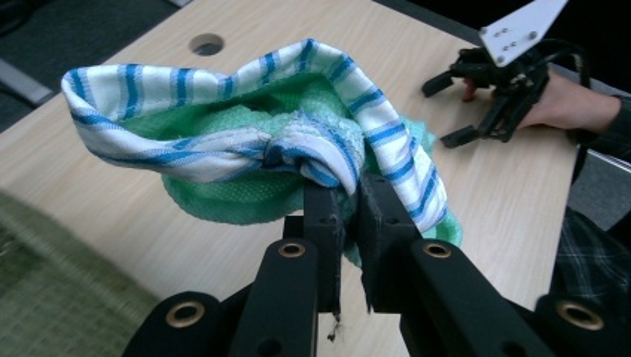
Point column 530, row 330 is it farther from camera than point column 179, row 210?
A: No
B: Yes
A

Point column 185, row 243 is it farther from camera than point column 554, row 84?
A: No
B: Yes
A

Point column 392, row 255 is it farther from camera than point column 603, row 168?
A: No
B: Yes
A

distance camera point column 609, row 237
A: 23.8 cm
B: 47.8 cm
B

